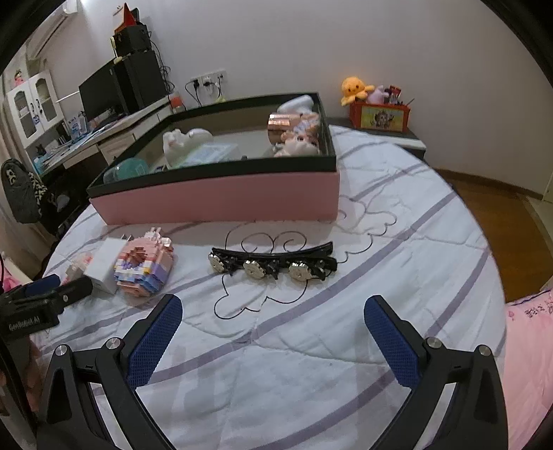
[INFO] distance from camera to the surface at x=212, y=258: 149 millimetres
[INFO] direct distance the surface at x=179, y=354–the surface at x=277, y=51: 1345 millimetres
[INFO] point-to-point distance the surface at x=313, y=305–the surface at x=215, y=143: 202 millimetres
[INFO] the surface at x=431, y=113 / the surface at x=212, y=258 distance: 1563 millimetres
